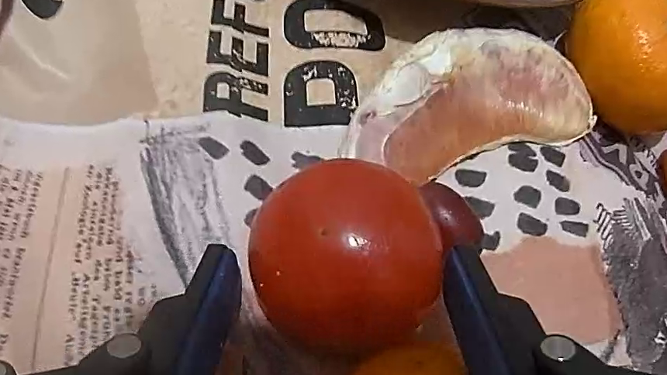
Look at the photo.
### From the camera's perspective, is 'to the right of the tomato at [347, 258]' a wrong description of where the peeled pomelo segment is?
No

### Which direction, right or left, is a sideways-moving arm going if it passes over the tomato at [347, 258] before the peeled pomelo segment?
Right

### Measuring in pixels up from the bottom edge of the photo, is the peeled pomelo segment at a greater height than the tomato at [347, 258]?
Yes

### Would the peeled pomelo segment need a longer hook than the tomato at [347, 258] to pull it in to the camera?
Yes

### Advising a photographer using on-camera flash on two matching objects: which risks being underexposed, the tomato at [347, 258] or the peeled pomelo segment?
The peeled pomelo segment

